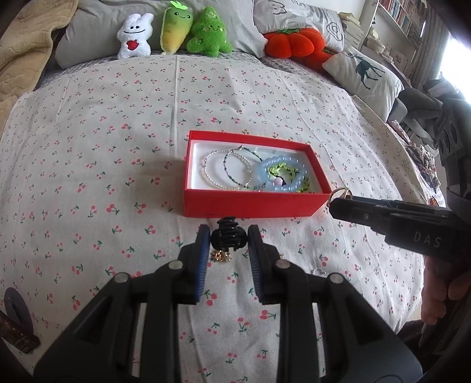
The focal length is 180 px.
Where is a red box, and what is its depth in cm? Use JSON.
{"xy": [202, 204], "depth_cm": 18.6}
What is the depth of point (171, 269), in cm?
7.3
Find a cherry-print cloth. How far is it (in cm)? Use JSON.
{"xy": [94, 146], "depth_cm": 22.8}
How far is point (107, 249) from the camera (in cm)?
15.7
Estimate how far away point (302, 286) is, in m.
0.061
